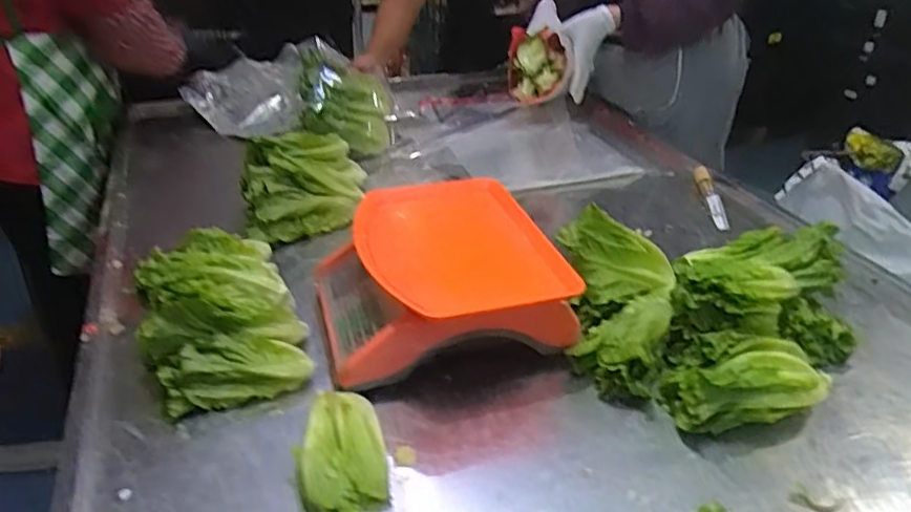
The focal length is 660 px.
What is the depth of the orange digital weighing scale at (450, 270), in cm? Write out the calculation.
Endpoints: (324, 331), (582, 278)
True size ≈ 33.7 cm
Size in pixels = √((582 - 324)² + (331 - 278)²) = 263 px
Depth = focal length × true size / size in pixels = 660 × 33.7 / 263 = 84.6 cm
